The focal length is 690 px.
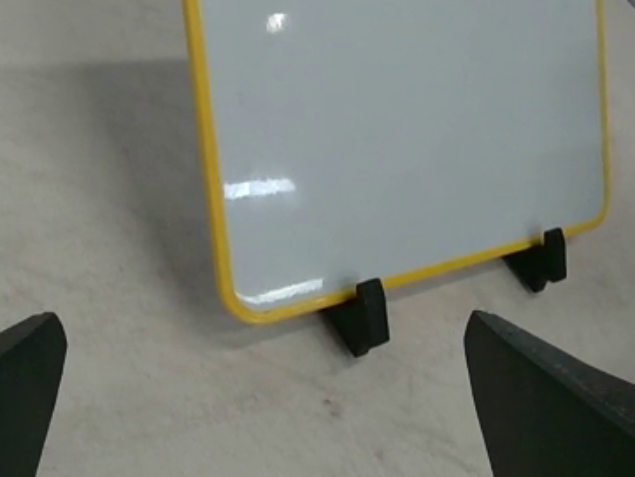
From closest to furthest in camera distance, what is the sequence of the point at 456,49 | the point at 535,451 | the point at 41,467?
the point at 535,451, the point at 41,467, the point at 456,49

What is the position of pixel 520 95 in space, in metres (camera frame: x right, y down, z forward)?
(0.115, -0.081, 0.400)

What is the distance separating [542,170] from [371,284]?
15.8 cm

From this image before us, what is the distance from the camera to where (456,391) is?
352 mm

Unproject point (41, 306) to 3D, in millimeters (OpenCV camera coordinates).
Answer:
(-117, 29, 282)

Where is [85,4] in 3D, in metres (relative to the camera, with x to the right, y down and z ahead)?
(-0.142, -0.143, 0.413)

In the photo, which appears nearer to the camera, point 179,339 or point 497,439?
point 497,439

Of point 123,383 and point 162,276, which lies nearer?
point 123,383

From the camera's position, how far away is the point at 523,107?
403mm

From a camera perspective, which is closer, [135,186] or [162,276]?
[162,276]

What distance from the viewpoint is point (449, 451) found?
1.076ft

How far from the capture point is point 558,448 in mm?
105

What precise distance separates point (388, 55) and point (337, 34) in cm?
3.2

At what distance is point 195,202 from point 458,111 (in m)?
0.147

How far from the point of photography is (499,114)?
1.280ft

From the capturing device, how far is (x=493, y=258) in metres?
0.427

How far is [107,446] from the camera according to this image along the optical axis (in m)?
0.259

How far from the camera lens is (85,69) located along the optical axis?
37.9 cm

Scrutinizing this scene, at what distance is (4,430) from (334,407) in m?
0.216

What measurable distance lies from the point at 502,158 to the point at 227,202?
6.99 inches

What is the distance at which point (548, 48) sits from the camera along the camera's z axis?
0.412m

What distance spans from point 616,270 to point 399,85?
0.754 ft

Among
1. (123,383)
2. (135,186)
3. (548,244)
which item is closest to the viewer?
(123,383)
